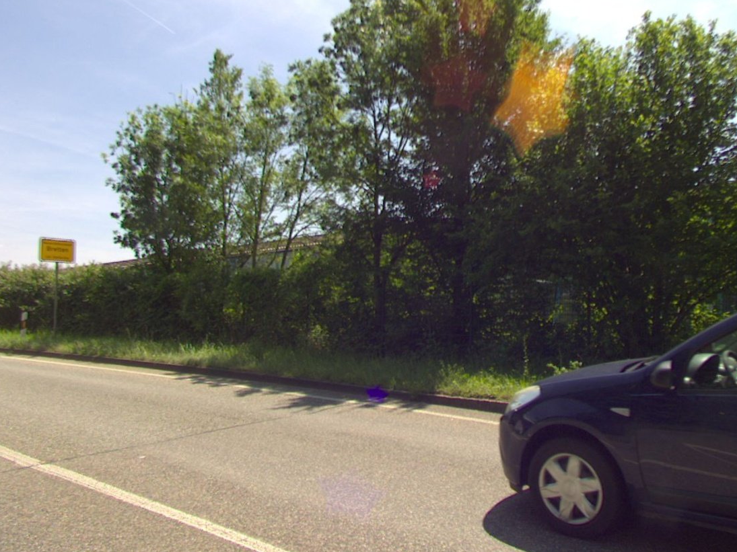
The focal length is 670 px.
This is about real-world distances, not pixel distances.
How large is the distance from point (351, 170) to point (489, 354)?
20.6ft

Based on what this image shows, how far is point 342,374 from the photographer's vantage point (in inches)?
432

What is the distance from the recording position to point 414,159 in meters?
16.8

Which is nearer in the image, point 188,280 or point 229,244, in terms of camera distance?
point 229,244

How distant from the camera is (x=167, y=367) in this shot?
1370 centimetres

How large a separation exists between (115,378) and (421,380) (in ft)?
21.3

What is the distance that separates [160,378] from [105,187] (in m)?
11.7

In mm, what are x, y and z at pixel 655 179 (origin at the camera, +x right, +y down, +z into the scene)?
(4771, -1565, 10972)

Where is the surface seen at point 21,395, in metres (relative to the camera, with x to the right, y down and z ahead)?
(-5.46, 1.82, 10.81)

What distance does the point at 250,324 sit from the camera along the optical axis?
1905cm

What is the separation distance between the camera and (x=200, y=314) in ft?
61.6

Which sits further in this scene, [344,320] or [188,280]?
[188,280]

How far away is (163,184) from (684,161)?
16997 mm

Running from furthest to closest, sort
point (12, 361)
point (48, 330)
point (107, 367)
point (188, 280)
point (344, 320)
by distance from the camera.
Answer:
point (48, 330) → point (188, 280) → point (12, 361) → point (344, 320) → point (107, 367)

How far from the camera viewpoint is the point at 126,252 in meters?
22.0

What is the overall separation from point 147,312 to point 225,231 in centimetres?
343

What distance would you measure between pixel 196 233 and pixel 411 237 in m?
7.47

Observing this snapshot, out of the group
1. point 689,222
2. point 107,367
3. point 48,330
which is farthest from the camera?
point 48,330

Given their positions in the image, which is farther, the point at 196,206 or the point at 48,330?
the point at 48,330

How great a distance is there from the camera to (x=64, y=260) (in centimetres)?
2007

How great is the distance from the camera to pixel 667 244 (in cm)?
1066

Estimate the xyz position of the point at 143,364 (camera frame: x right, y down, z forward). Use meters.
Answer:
(-4.79, 1.83, 14.51)

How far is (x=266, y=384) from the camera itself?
1133 cm
